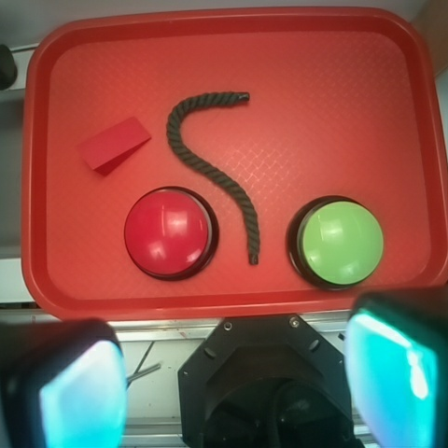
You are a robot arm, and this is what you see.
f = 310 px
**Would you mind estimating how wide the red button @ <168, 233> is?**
8.3 centimetres.

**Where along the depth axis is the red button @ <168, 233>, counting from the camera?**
26.4 centimetres.

